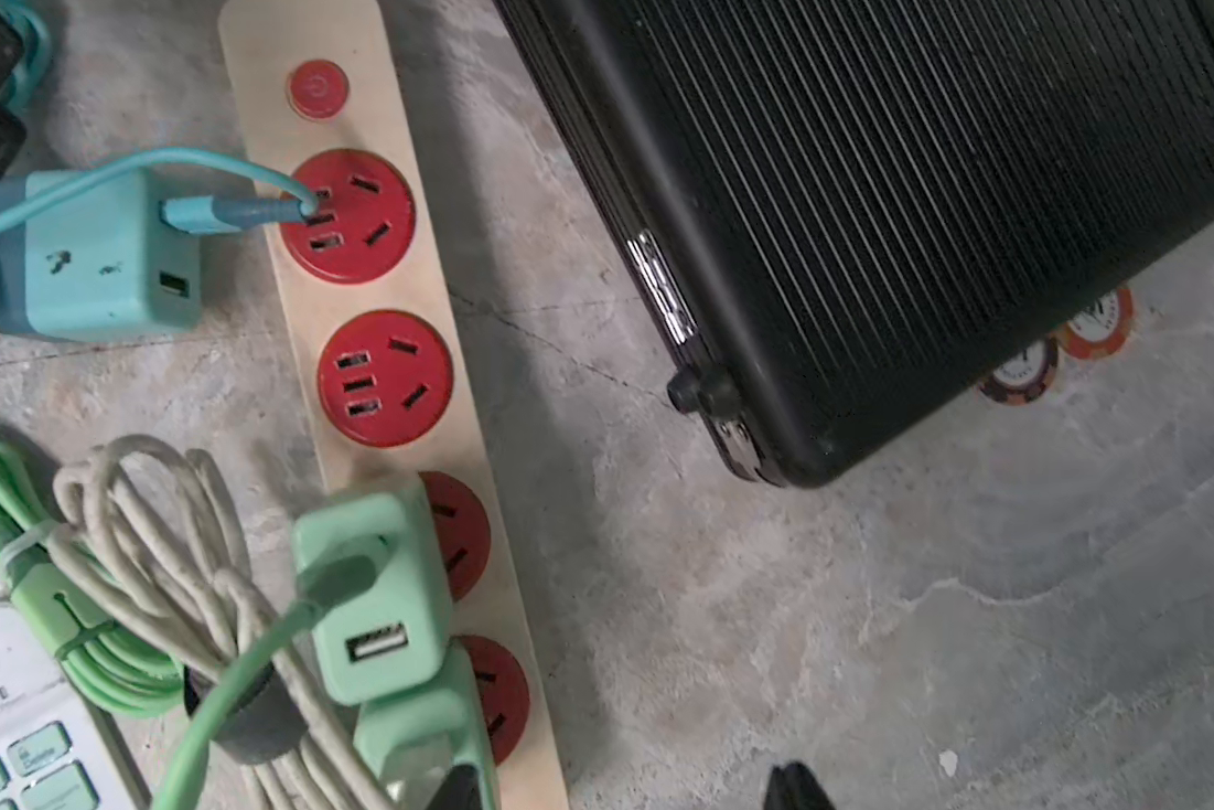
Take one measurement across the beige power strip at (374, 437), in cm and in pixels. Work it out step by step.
Physical span ~ 4.5 cm
Edge pixels: (317, 451), (475, 413)
Span in pixels = sqrt((475 - 317)**2 + (451 - 413)**2) = 163 px
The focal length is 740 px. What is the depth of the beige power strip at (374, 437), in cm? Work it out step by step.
Distance = focal length * physical span / span in pixels = 740 * 4.5 / 163 = 20.4 cm
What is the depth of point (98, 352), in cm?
22.5
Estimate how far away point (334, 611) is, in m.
0.158
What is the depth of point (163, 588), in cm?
16.6
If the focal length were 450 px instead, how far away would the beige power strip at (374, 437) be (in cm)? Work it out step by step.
Distance = focal length * physical span / span in pixels = 450 * 4.5 / 163 = 12.4 cm
